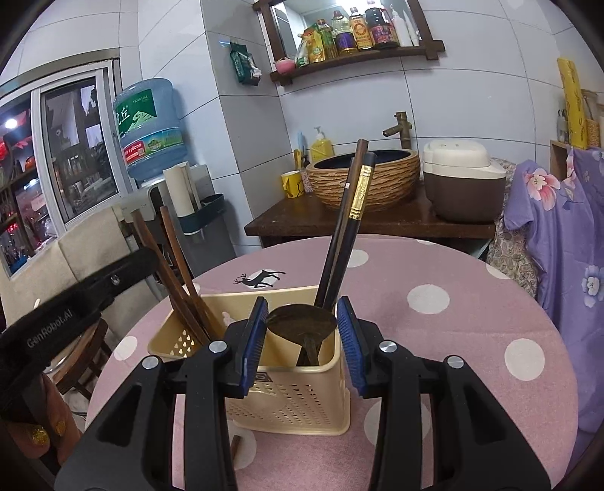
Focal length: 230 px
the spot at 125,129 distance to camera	582 mm.
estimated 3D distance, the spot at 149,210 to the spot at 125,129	334 mm.
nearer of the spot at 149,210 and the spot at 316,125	The spot at 149,210.
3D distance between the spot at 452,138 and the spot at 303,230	735 mm.
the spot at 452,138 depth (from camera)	740 mm.
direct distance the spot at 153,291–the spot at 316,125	1104 mm.
